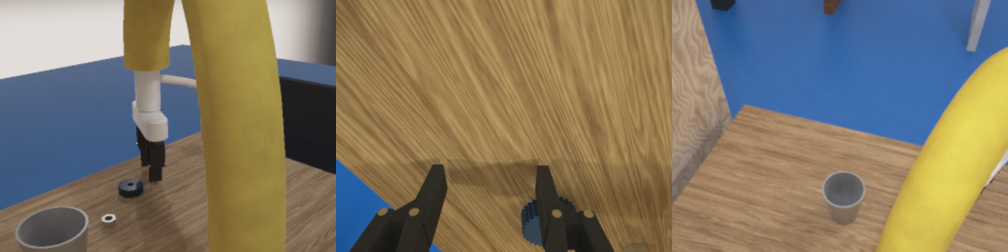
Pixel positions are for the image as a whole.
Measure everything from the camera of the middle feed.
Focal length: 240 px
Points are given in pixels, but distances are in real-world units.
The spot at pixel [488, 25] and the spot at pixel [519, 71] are 2.6 centimetres apart.
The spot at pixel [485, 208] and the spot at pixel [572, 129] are 9.1 centimetres apart.
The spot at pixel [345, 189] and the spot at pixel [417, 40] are 151.7 centimetres apart.
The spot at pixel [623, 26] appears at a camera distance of 11.1 centimetres.
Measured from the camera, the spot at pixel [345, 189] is 131.9 centimetres away.
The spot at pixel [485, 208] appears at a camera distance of 18.1 centimetres.
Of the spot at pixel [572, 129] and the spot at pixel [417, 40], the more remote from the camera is the spot at pixel [572, 129].
